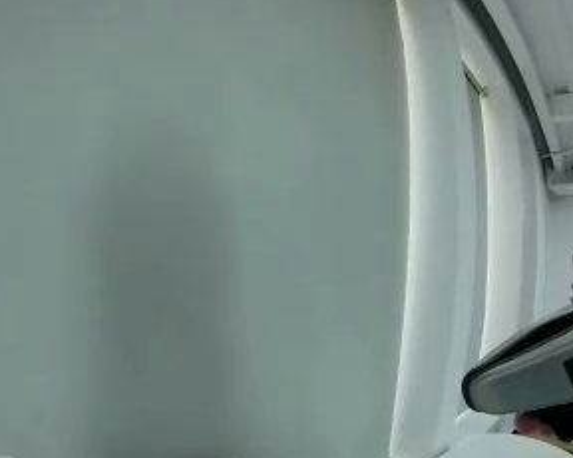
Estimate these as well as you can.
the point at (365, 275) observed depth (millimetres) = 869
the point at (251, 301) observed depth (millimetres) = 620
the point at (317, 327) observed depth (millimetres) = 727
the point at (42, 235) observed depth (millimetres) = 406
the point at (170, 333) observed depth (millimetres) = 501
